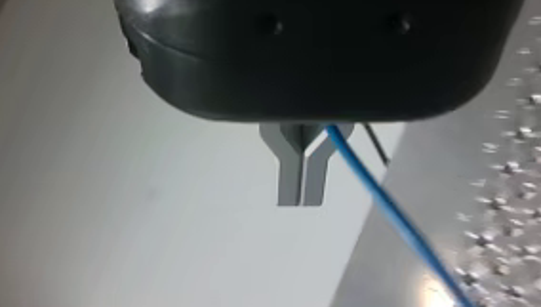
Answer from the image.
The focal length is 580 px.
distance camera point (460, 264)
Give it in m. about 0.28 m
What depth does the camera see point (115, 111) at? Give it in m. about 1.59 m
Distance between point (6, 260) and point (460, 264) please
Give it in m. about 1.49 m
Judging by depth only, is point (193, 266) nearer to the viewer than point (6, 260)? yes
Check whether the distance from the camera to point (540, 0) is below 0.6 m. yes
